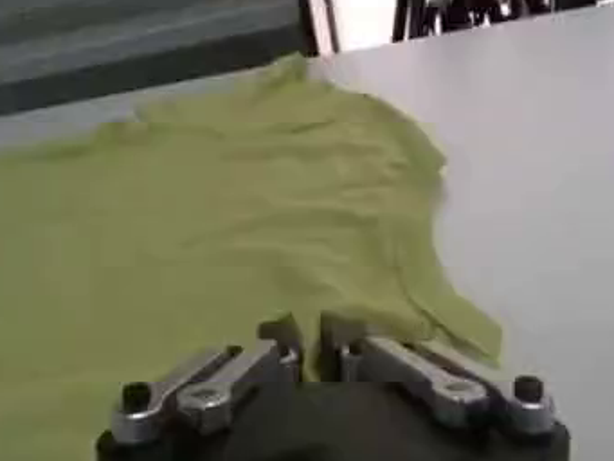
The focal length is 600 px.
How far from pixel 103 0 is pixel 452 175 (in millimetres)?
1162

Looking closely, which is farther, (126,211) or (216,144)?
(216,144)

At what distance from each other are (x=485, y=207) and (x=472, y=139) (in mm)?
73

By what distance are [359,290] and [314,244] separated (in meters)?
0.047

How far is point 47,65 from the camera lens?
40.88 inches

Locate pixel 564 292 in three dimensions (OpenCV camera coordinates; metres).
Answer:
(0.105, 0.025, 0.246)

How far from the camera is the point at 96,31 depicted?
108.5 centimetres

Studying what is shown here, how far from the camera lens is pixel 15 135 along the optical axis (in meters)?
0.529

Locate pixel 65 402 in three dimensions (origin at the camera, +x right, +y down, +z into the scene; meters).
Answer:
(-0.100, 0.071, 0.248)

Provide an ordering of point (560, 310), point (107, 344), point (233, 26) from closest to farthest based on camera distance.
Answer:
point (560, 310), point (107, 344), point (233, 26)

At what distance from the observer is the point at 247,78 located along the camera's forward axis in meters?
0.521

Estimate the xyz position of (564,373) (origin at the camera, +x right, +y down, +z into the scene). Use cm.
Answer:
(9.2, 5.1, 21.5)

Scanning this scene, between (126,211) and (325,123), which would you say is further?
(325,123)

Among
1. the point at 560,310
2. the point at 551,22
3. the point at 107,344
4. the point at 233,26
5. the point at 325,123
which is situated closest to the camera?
the point at 560,310

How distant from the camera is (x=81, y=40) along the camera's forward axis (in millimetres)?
1063

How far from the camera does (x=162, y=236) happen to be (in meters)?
0.340

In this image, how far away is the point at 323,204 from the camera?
331mm

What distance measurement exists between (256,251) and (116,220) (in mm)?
110

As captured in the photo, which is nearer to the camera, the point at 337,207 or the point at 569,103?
the point at 337,207

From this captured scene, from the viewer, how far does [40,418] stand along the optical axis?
24.3cm

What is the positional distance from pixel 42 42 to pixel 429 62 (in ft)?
2.972

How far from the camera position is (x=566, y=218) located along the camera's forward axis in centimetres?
28.4

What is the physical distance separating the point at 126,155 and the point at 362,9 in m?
1.048
